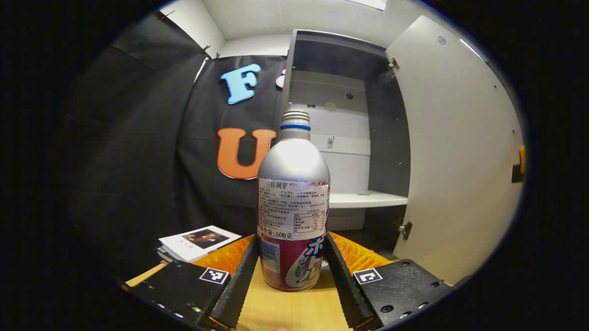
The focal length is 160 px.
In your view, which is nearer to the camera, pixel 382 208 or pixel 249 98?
pixel 382 208

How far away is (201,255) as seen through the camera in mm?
304

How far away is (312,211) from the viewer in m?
0.10

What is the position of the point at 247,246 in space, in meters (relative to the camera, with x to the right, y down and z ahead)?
(-0.040, 0.077, 0.114)

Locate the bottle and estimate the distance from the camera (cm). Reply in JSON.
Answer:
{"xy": [293, 204], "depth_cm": 9.9}

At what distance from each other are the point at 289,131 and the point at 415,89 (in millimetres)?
430

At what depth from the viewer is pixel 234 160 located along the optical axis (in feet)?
2.38

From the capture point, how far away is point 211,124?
0.74m

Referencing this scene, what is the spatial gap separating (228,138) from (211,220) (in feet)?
1.62

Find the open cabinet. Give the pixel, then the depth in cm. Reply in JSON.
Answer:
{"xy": [347, 135], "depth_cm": 61.9}

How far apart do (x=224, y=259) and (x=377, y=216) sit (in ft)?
1.77

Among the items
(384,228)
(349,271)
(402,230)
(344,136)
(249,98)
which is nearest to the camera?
(349,271)

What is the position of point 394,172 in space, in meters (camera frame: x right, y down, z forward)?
(0.321, 0.024, 0.433)

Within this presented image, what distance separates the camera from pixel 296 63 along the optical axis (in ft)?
1.78

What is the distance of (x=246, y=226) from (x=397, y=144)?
74.4cm

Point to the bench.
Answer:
(298, 314)

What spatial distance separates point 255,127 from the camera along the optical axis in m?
0.78

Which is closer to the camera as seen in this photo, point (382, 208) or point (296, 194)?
point (296, 194)

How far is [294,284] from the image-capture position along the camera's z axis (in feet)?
0.34

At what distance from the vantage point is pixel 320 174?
0.356ft
